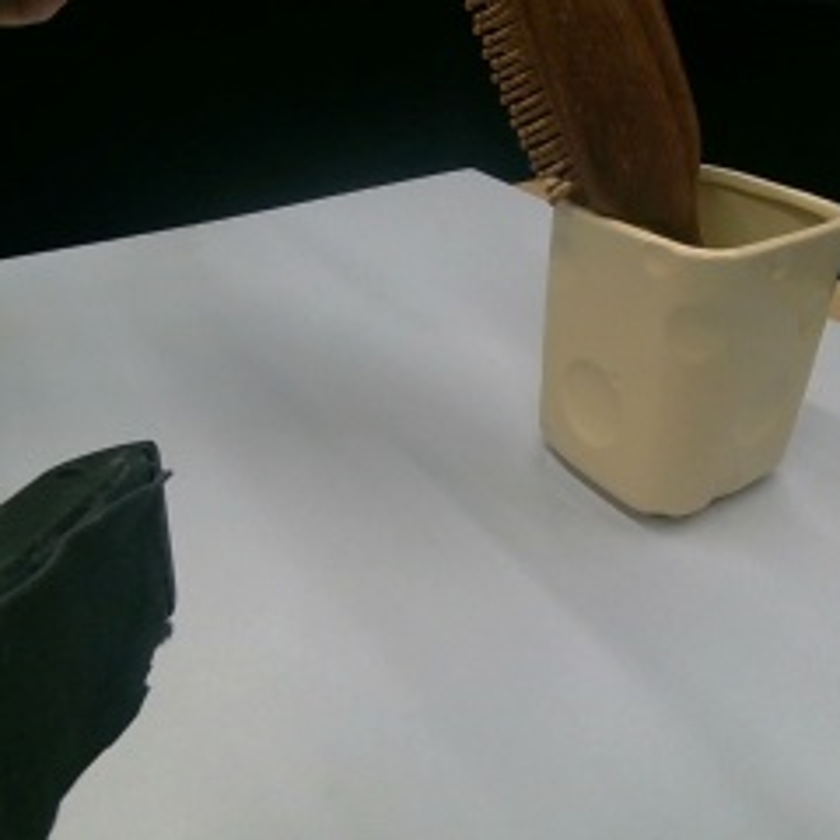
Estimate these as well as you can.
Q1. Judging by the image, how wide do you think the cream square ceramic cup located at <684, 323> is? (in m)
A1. 0.097

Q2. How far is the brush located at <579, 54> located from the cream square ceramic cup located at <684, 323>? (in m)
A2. 0.088

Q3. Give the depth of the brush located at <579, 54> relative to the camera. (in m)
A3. 0.230

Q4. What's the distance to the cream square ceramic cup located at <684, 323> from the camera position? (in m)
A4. 0.238

